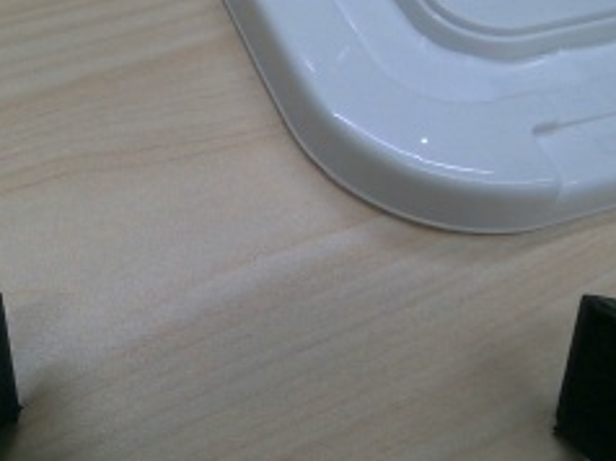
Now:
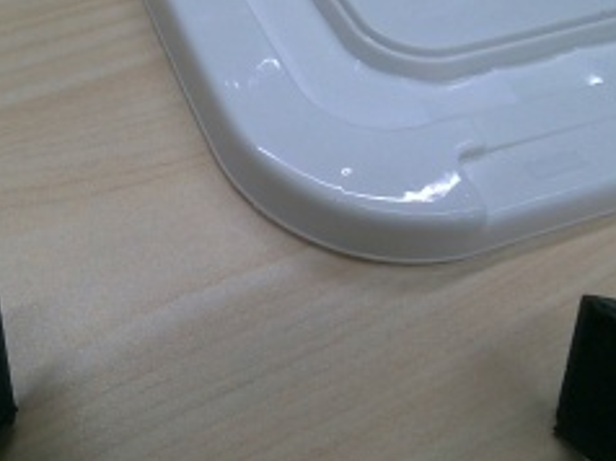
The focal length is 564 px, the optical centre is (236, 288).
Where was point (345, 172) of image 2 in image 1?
[422, 141]
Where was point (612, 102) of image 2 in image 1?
out of view
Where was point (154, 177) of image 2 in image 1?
[228, 145]
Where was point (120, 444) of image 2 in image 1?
[203, 394]
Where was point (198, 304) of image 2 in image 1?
[274, 265]
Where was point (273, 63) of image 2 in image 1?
[347, 37]
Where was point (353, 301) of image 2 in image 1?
[425, 268]
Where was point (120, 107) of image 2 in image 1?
[194, 79]
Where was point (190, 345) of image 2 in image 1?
[268, 304]
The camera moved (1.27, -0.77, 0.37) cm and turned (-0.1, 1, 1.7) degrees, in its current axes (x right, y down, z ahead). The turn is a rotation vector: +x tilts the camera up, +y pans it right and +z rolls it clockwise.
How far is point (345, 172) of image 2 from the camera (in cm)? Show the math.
Same point in image 1: (422, 141)
Lens distortion: small
Without the rotation = (422, 141) rotated by (0.1, -1, -1.7) degrees = (407, 135)
Disparity in x = 407 - 345 = 62 px
Pixels from centre = 407 - 236 = 171 px
Depth = (focal length × move right - pixels from centre × move ahead) / disparity = (564 × 1.27 - 171 × 0.37) / 62 = (716.28 - 63.27) / 62 = 653.01 / 62 = 10.5 cm
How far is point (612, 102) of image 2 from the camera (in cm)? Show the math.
Same point in image 1: out of view, so can't triangulate
Depth ≈ 11.6 cm
